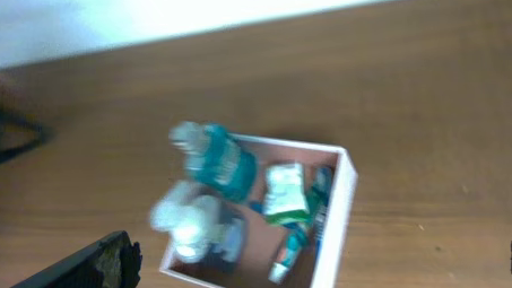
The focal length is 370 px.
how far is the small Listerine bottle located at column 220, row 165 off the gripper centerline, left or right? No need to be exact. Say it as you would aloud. left: five inches
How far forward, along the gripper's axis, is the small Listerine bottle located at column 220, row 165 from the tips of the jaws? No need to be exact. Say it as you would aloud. thirteen inches
